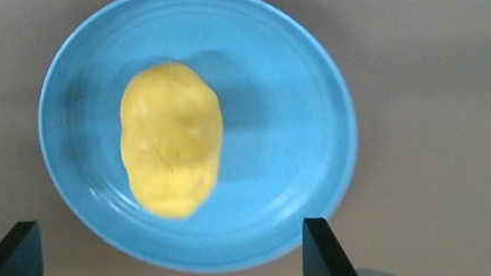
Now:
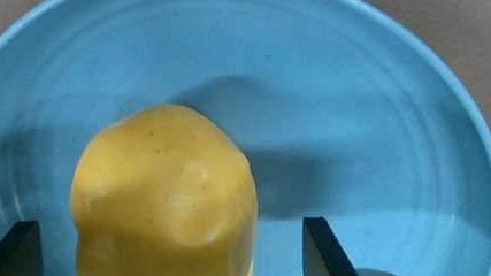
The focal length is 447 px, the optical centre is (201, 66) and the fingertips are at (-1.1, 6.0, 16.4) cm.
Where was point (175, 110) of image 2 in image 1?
[178, 65]
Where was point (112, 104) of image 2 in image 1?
[138, 66]
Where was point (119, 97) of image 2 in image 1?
[142, 62]
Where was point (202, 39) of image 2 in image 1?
[194, 28]
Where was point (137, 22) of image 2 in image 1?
[157, 17]
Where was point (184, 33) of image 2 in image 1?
[183, 25]
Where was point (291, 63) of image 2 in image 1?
[243, 43]
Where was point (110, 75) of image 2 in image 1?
[139, 48]
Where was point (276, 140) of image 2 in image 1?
[233, 86]
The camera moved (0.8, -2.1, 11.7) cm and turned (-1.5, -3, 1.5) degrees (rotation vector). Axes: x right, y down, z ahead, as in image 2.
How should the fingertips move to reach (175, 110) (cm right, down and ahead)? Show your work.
Same point in image 1: (178, 65)
Lens distortion: small
Without the rotation = (178, 65) rotated by (1.5, 3, -1.5) degrees = (201, 54)
Parallax in y = 54 - 110 = -56 px
Pixels from centre = 54 - 66 = -12 px
Depth = (focal length × move down - pixels from centre × move ahead) / parallax = (447 × (-2.1) - (-12) × 11.7) / (-56) = (-938.7 - (-140.4)) / (-56) = -798.3 / (-56) = 14.3 cm
Right of the camera = (x - centre x) × depth / focal length = (175 - 201) × 14.3 / 447 = -0.8 cm
Down from the camera = (y - centre y) × depth / focal length = (110 - 66) × 14.3 / 447 = 1.4 cm
Offset = (right, down, depth) - fingertips = (-0.8, 1.4, 14.3) - (-1.1, 6.0, 16.4) = (0.3, -4.6, -2.1) cm
If I closed now, would that point be between the fingertips? no
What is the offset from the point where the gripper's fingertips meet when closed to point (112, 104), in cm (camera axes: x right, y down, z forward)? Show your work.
Same point in image 1: (138, 66)
Lens distortion: small
Without the rotation = (138, 66) rotated by (1.5, 3, -1.5) degrees = (162, 56)
Parallax in x = 162 - 112 = 50 px
Pixels from centre = 162 - 201 = -39 px
Depth = (focal length × move right - pixels from centre × move ahead) / parallax = (447 × 0.8 - (-39) × 11.7) / 50 = (357.6 - (-456.3)) / 50 = 813.9 / 50 = 16.3 cm
Right of the camera = (x - centre x) × depth / focal length = (112 - 201) × 16.3 / 447 = -3.2 cm
Down from the camera = (y - centre y) × depth / focal length = (104 - 66) × 16.3 / 447 = 1.4 cm
Offset = (right, down, depth) - fingertips = (-3.2, 1.4, 16.3) - (-1.1, 6.0, 16.4) = (-2.1, -4.6, -0.1) cm
If I closed now, would that point be between the fingertips? no
